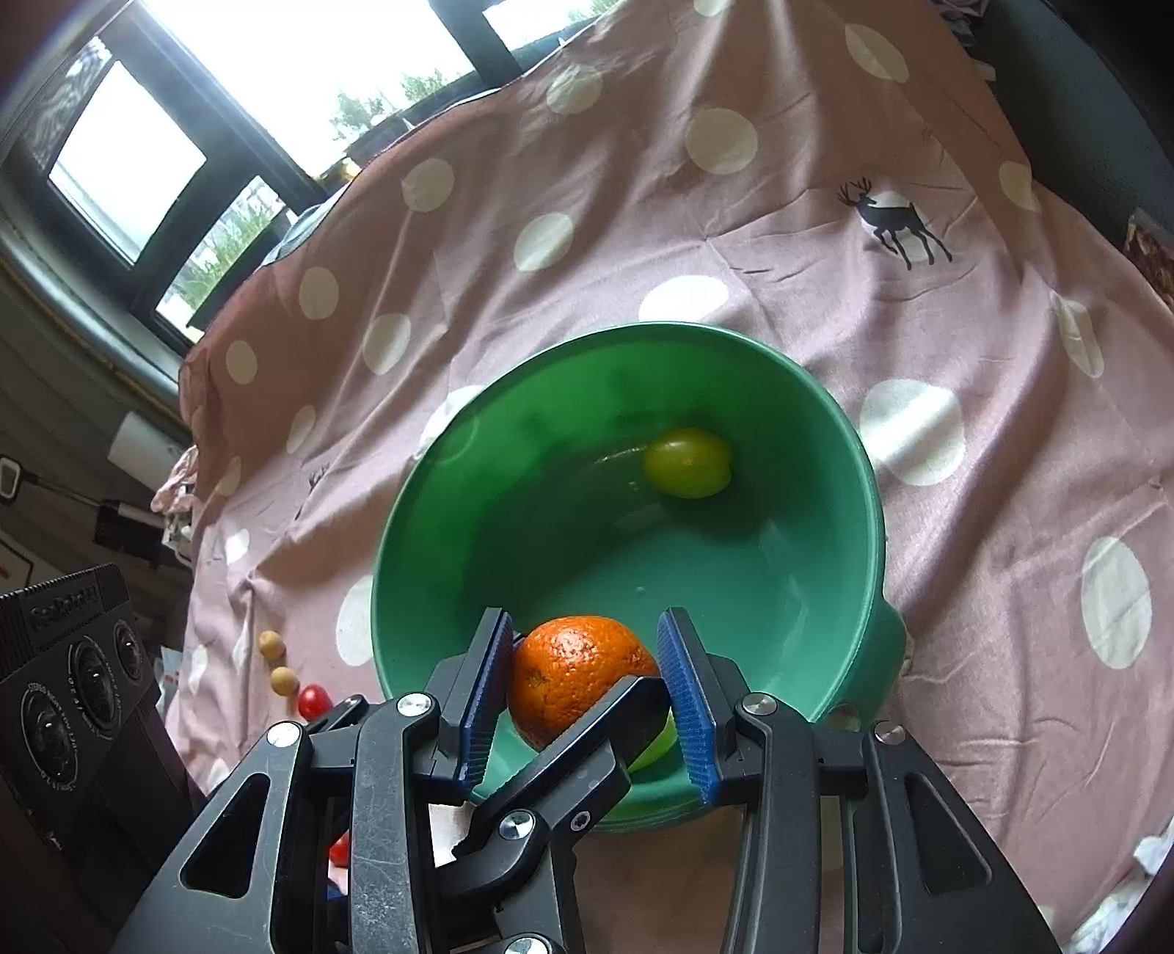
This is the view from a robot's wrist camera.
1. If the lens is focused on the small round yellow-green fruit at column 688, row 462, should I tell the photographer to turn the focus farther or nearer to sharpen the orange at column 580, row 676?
Nearer.
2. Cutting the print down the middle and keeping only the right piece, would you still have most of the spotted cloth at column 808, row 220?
Yes.
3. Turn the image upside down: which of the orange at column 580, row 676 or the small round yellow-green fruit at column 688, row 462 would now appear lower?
The small round yellow-green fruit.
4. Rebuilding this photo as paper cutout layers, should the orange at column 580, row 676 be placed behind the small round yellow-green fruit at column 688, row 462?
No.
